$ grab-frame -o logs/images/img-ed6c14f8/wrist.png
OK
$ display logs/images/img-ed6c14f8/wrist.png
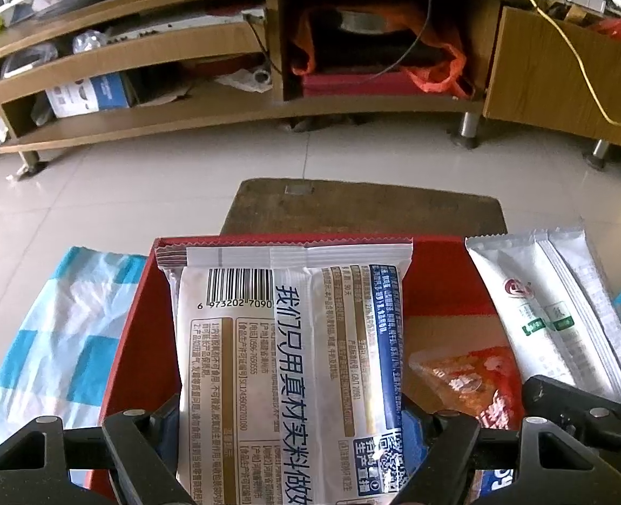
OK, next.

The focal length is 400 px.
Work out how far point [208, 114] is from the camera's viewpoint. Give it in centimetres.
~77.0 centimeters.
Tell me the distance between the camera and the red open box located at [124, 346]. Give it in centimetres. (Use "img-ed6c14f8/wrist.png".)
~18.9 centimeters.
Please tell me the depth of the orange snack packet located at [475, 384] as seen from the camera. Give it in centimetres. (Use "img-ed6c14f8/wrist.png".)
~20.9 centimeters.
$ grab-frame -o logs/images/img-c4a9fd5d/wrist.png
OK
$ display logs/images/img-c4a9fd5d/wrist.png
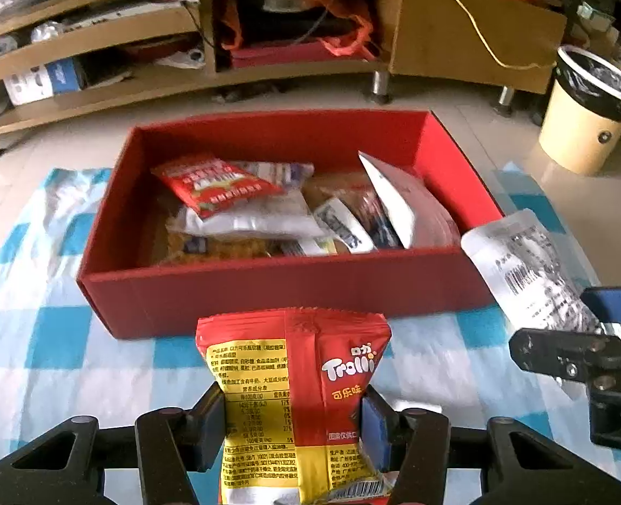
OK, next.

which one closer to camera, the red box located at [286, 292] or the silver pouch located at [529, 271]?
The silver pouch.
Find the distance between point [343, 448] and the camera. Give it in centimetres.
~12.8 centimeters.
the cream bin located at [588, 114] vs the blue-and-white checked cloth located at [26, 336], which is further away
The cream bin.
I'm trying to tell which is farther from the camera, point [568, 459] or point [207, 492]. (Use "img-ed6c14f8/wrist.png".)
Point [207, 492].
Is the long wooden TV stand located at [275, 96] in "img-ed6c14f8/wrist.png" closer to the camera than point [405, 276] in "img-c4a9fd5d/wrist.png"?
No.
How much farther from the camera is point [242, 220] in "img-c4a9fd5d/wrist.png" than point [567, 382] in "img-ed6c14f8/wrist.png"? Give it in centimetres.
14.3 centimeters.
